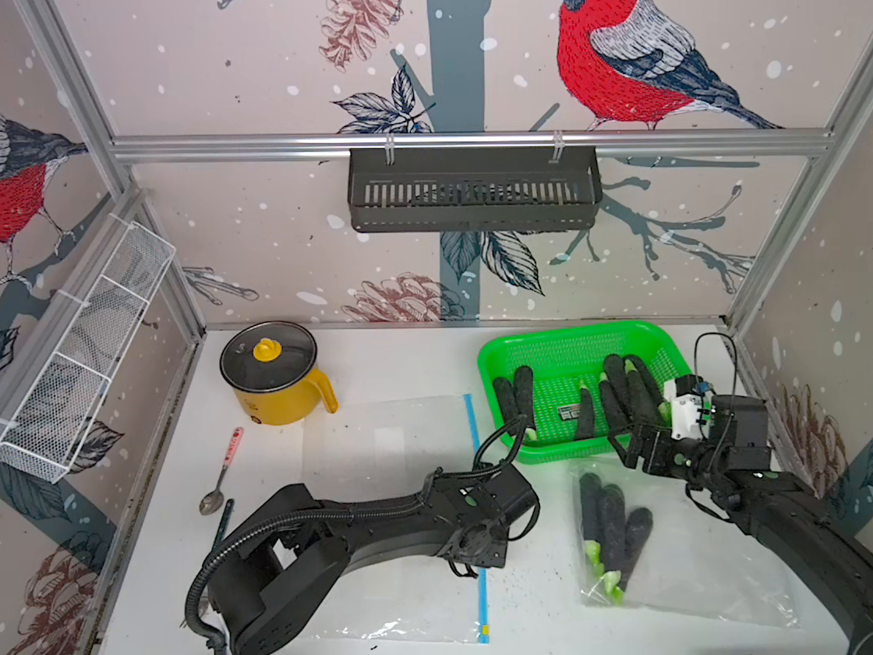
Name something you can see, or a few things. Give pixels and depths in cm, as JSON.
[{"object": "white wire mesh basket", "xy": [59, 401], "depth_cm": 82.8}, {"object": "black hanging wire shelf", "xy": [432, 191], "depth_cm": 108.3}]
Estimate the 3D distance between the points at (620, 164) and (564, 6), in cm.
28.1
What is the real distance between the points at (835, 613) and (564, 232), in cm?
78.6
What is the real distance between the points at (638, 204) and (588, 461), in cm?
49.3
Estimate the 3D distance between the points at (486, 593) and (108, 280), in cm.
74.4
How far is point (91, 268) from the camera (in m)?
0.841
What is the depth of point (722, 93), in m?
0.916
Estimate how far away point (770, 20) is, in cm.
83.2
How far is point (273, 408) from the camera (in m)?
1.028
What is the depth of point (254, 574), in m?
0.485
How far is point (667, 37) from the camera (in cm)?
85.6
